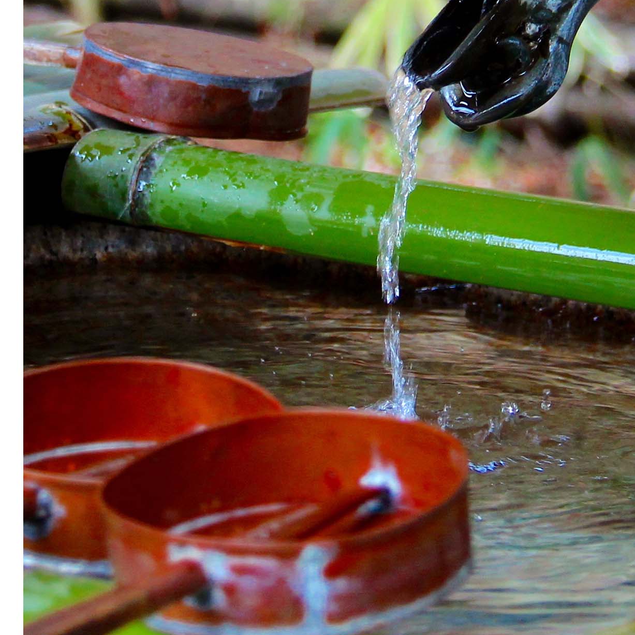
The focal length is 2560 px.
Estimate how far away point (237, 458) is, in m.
0.703
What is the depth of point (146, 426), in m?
0.756
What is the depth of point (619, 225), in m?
0.946
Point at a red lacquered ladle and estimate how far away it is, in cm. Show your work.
Position in the image: (277, 531)
Edges: (28, 624), (467, 485)
Apparent size = √((467 − 28)² + (624 − 485)²) = 460 px
Real size ≈ 12.1 cm
Distance = focal length × real size ÷ apparent size = 2560 × 12.1 ÷ 460 = 67.3 cm
